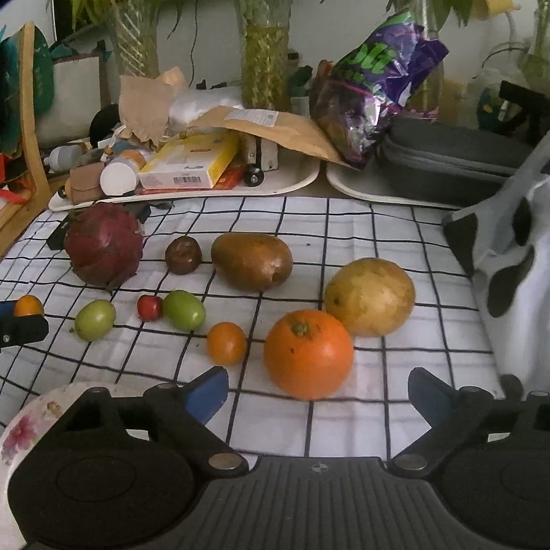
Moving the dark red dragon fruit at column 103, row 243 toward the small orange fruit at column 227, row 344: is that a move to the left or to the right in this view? Right
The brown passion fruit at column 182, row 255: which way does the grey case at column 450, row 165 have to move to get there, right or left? Left
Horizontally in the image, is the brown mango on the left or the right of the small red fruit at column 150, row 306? Right
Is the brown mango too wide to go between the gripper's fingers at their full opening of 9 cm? No
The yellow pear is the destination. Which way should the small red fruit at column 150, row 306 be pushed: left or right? Right
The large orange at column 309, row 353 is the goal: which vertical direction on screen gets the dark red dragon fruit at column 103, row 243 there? Down
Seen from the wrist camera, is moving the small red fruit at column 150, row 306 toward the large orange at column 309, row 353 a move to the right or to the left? Right
